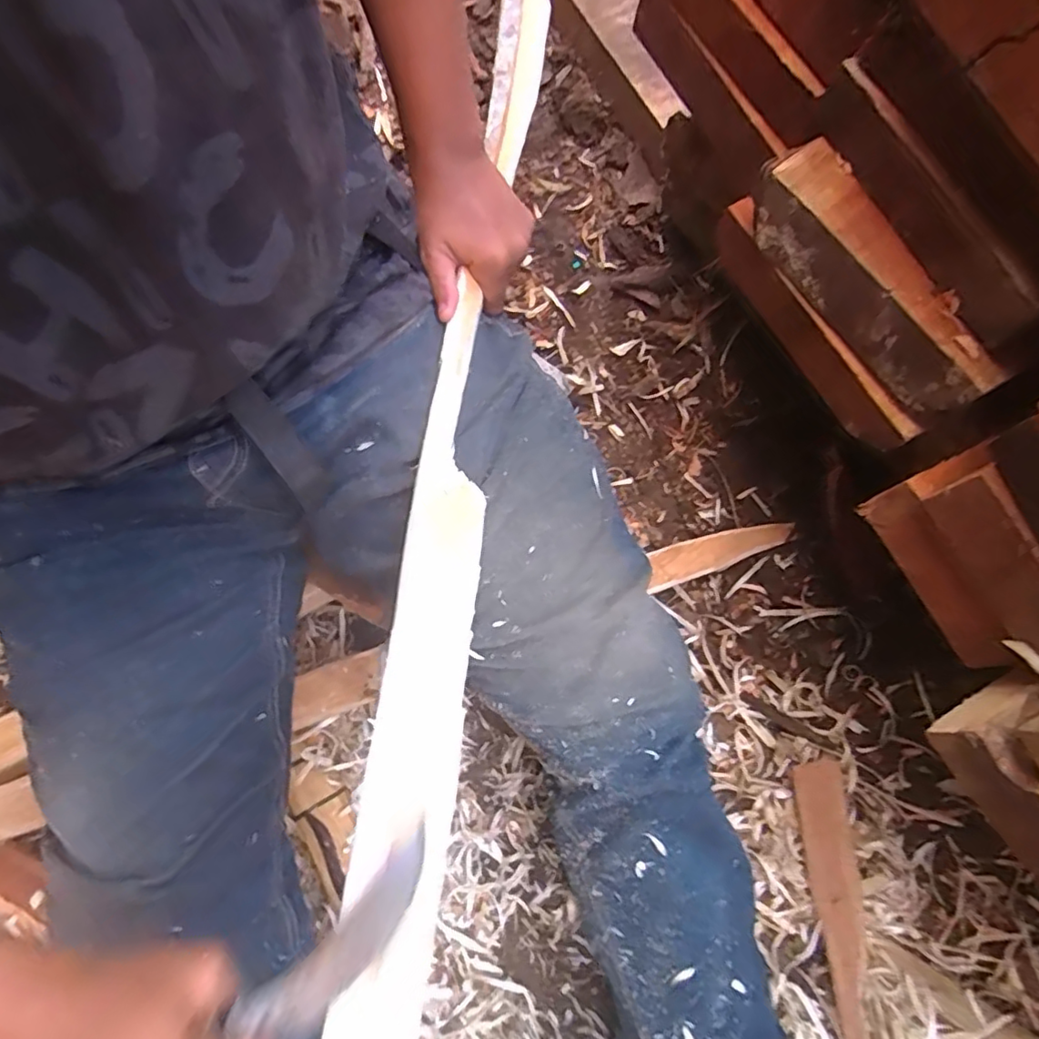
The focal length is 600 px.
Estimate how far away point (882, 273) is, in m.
0.357
